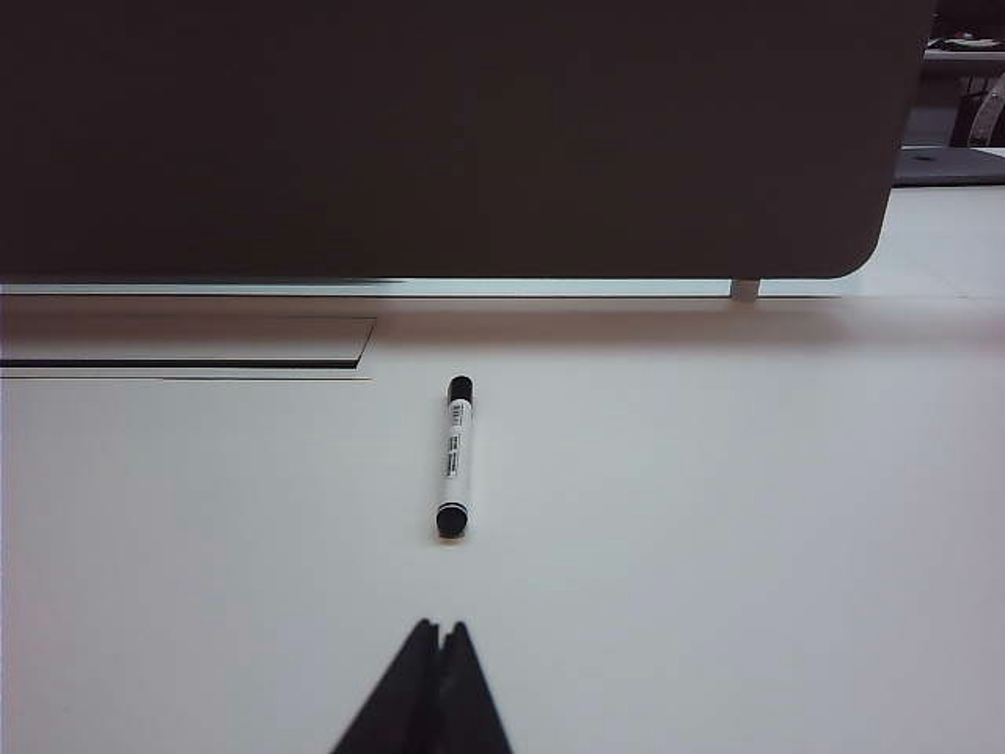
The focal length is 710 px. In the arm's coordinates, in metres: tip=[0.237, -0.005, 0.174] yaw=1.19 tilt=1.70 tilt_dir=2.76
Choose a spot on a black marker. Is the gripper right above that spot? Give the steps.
Black marker: pixel (454, 454)
Going straight down, the gripper lands: below the image
Error right in the image ≈ -0.027 m
Error up in the image ≈ 0.268 m
Image right, in the arm's axes = (cos(yaw), sin(yaw)) = (cos(1.19), sin(1.19)) = (0.372, 0.928)
Image up, in the arm's axes = (-sin(yaw), cos(yaw)) = (-0.928, 0.372)
Move = error right × image right + error up × image up = -0.027 × (0.372, 0.928) + 0.268 × (-0.928, 0.372) = (-0.259, 0.075) m
Target = tip + move = (0.237, -0.005) + (-0.259, 0.075) = (-0.022, 0.070) m
Length of the move = √((-0.259)² + 0.075²) = 0.270 m
Lined up (within 0.02 m)? 0.270 ≥ 0.02, so no
